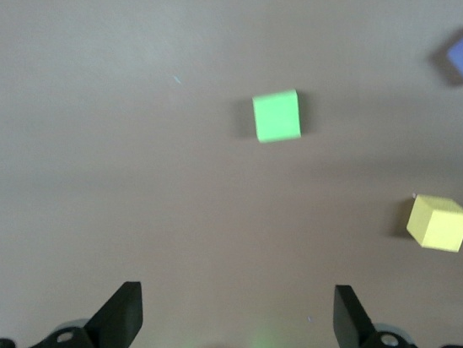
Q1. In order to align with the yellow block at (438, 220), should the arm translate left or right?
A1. right

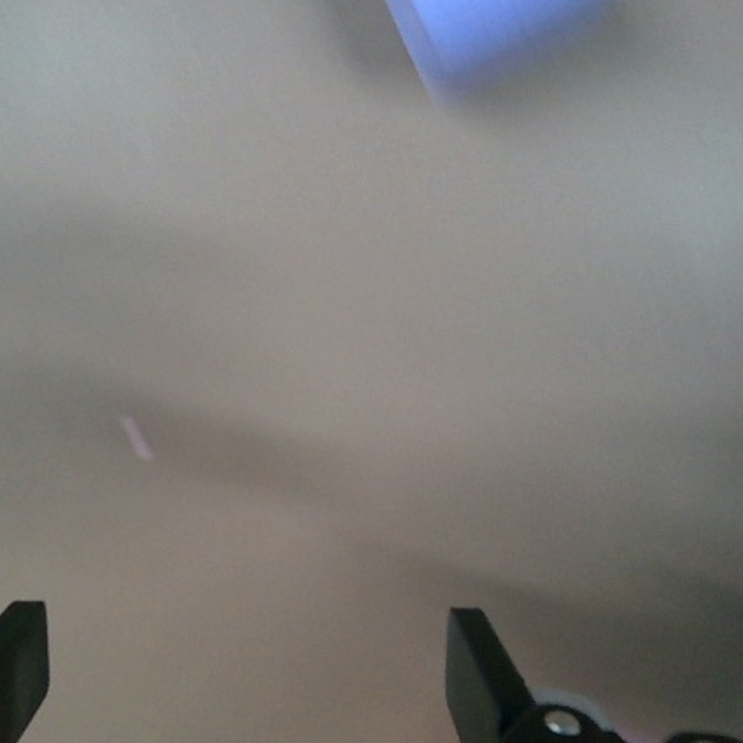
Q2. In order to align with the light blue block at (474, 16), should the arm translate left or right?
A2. right

